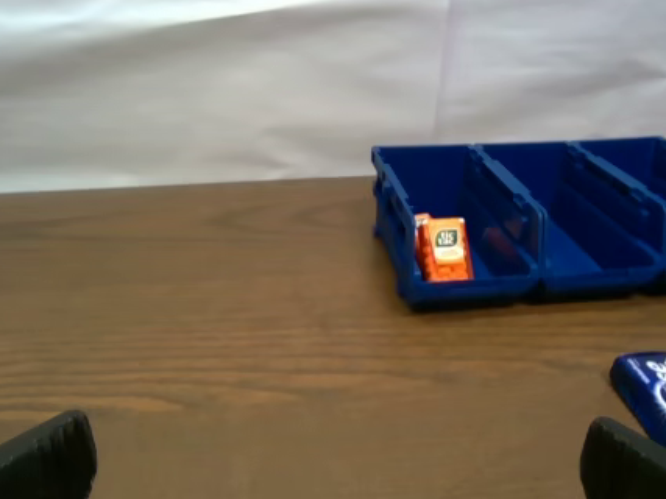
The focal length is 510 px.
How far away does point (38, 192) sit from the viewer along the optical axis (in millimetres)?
585

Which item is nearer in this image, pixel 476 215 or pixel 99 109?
pixel 476 215

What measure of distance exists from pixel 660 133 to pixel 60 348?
715mm

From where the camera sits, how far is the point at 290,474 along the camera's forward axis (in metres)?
0.274

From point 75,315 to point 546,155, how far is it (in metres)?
0.450

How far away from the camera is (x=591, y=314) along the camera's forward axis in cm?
39.5

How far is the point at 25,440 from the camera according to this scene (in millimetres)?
81

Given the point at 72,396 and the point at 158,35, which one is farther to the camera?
the point at 158,35

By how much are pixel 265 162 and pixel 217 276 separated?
207mm

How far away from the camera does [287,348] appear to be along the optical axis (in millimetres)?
362

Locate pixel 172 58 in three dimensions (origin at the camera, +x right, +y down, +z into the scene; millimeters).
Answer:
(-169, -201, 533)

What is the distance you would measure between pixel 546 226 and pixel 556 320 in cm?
7.6

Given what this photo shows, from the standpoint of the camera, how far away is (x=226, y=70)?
1.790 feet

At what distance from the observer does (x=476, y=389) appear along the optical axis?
328mm

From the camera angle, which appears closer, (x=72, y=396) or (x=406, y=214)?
(x=72, y=396)

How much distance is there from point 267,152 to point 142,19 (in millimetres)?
186

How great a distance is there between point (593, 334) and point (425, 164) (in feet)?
0.695

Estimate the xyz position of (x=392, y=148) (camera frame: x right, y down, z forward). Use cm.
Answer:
(5.6, -9.4, 47.9)

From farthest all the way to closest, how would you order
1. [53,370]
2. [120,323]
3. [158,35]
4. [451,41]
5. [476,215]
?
[451,41] > [158,35] > [476,215] > [120,323] > [53,370]

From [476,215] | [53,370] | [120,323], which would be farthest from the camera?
[476,215]

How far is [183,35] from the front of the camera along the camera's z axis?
523 mm

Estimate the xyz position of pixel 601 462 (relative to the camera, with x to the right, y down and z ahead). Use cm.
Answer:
(4.6, 3.6, 8.5)

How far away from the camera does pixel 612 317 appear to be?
39.2 cm
